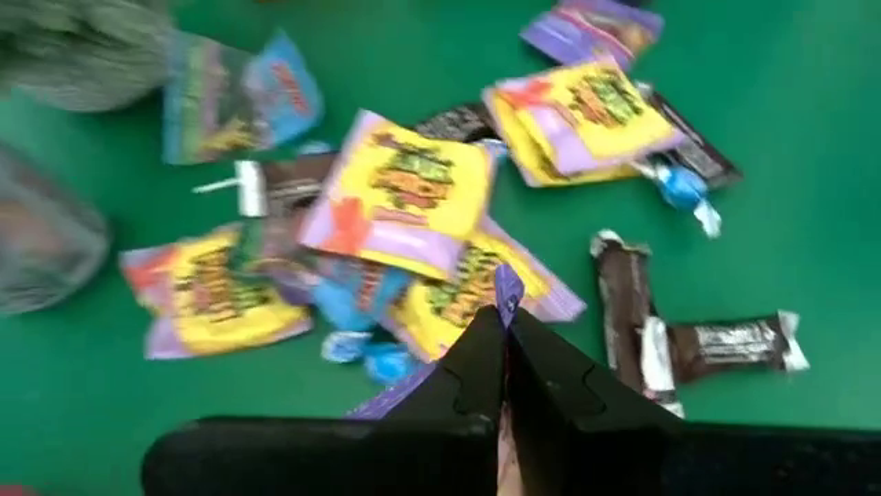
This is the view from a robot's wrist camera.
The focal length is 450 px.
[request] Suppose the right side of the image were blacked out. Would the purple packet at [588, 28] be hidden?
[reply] yes
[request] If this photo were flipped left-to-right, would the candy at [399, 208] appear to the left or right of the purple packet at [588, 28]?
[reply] right
